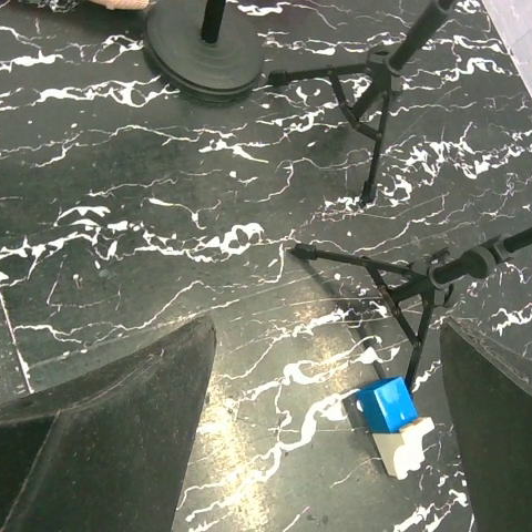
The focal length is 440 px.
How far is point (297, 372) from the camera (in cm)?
37.2
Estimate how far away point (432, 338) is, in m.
0.445
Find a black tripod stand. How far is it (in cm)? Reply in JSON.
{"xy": [431, 279], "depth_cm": 35.2}
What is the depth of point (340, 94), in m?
0.446
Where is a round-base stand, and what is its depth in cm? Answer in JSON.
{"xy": [220, 72], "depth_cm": 41.2}
